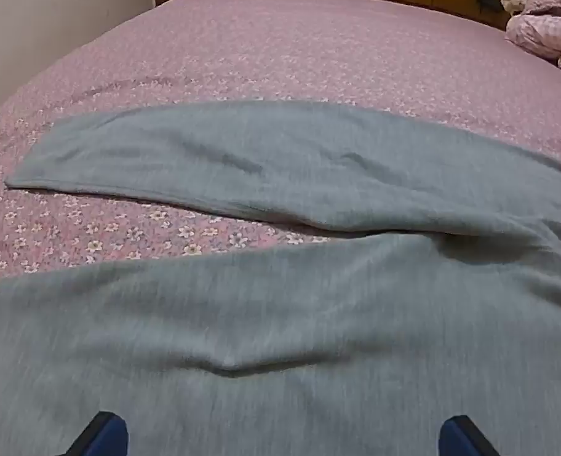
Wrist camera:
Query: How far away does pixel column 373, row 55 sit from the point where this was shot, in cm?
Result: 56.5 centimetres
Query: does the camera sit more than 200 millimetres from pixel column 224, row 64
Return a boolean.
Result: true
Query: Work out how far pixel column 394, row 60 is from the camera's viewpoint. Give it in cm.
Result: 56.0 centimetres
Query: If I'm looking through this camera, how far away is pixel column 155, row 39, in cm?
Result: 63.6 centimetres
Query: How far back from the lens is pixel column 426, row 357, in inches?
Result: 7.3 inches
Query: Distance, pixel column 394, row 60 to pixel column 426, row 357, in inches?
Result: 20.6 inches
